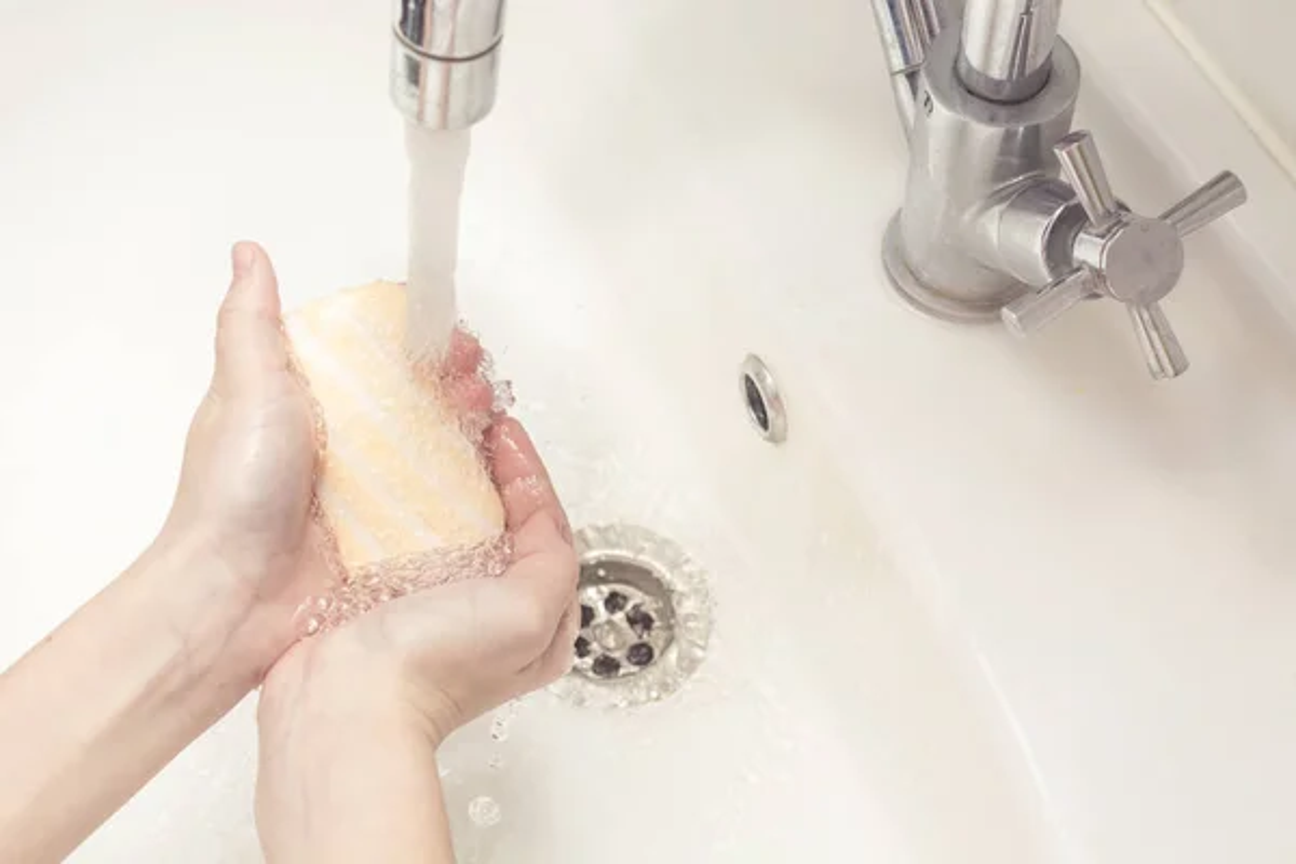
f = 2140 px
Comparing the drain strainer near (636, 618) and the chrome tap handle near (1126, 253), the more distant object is the drain strainer.
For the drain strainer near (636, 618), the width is 6.8 cm.
